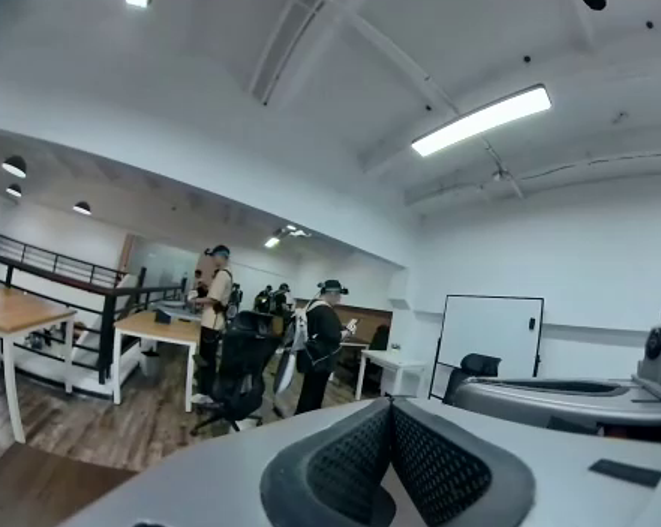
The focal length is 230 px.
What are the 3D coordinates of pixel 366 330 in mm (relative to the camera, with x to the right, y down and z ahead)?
(662, 1286, 4185)

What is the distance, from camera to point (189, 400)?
1.856 m

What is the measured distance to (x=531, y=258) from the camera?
6.071 ft

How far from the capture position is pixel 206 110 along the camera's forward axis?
2.171 meters

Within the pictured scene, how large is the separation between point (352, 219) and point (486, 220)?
5.807 ft

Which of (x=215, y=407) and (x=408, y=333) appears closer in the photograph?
(x=215, y=407)

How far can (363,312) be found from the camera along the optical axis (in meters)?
4.424

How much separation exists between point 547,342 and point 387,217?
261.8 cm

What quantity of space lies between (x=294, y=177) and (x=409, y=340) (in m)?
2.710

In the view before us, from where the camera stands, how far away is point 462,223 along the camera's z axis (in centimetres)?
280.3

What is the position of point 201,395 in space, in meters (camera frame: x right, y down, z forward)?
(-1.456, 1.360, 2.142)

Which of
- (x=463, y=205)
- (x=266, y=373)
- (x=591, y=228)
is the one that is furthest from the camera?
(x=266, y=373)

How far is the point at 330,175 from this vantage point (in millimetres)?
2851

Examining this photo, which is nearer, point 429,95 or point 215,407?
point 429,95

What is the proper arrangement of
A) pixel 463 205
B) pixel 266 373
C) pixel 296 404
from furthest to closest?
pixel 266 373 > pixel 463 205 > pixel 296 404

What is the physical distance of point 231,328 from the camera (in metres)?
1.624

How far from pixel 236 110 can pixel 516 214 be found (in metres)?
3.466

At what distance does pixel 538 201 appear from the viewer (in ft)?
6.218

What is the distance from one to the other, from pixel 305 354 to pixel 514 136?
3.003 metres

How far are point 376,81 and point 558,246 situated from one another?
2530 millimetres

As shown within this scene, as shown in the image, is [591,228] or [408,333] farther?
[408,333]

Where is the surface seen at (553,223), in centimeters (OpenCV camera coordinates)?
(236.0, -51.5, 169.5)

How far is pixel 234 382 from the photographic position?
1657 mm
